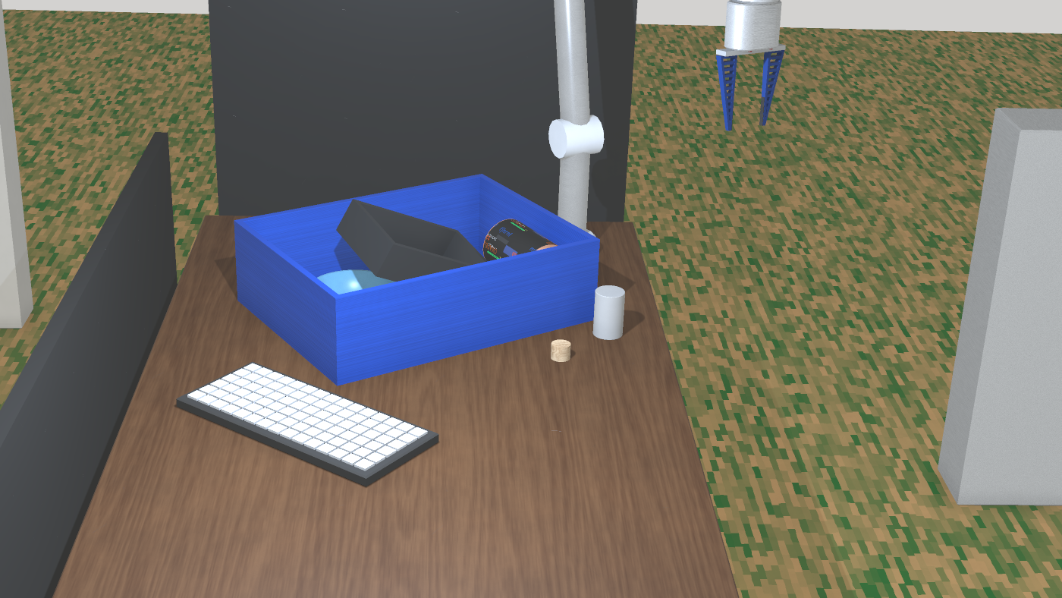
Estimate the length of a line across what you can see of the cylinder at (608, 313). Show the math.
True span ≈ 7.3 cm
Endpoints: (607, 339), (610, 285)
Span in pixels = √((610 − 607)² + (339 − 285)²) = 54 px
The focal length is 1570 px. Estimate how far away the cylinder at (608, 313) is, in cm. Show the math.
Distance = focal length × true span ÷ span in pixels = 1570 × 7.3 ÷ 54 = 212.2 cm
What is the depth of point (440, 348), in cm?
204.5
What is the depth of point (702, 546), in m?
1.67
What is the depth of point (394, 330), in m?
1.99
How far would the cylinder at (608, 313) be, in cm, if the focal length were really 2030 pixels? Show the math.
Distance = focal length × true span ÷ span in pixels = 2030 × 7.3 ÷ 54 = 274.4 cm
